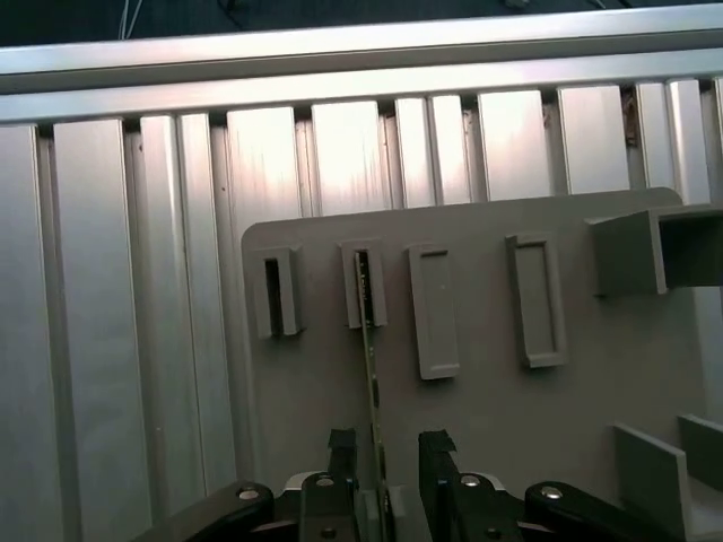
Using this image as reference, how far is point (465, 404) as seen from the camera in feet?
0.660

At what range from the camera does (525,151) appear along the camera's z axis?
213 millimetres

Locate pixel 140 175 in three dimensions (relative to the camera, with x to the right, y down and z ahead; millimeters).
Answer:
(-104, -48, 211)

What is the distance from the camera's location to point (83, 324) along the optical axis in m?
0.203

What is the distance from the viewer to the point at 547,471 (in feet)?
0.662

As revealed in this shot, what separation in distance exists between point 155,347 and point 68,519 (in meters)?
0.087

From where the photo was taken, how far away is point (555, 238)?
0.641ft

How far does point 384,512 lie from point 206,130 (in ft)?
0.613

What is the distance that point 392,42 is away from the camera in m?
0.211

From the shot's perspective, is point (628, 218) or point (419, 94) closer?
point (628, 218)

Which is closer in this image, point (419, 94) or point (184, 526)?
point (184, 526)

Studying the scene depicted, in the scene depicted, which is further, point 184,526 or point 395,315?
point 395,315

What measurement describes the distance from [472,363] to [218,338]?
0.116m

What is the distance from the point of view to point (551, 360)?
19.2cm

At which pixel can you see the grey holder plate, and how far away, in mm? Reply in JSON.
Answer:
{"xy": [508, 453], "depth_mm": 202}

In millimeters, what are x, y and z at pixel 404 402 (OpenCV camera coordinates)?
(20, 56, 200)

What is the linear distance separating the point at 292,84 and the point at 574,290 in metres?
0.163

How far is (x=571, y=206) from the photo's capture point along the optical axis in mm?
207
